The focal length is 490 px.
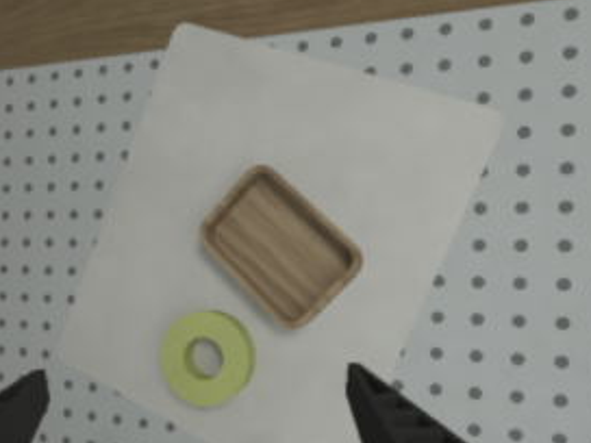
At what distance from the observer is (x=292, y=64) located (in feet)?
1.250

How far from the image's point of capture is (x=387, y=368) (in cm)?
33.9

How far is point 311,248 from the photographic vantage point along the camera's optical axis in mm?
357

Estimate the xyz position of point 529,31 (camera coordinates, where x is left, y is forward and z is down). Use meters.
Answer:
(-0.147, 0.352, -0.119)

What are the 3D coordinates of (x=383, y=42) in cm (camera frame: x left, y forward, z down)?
(-5.9, 37.0, -12.3)

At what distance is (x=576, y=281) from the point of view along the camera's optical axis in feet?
1.069

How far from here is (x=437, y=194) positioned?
34.8 cm

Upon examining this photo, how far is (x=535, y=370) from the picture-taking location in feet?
1.058

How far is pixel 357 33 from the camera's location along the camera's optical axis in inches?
14.75

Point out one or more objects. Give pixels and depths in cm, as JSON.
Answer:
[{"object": "tray", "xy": [279, 246], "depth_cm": 36.2}]

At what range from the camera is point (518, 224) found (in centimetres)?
33.7
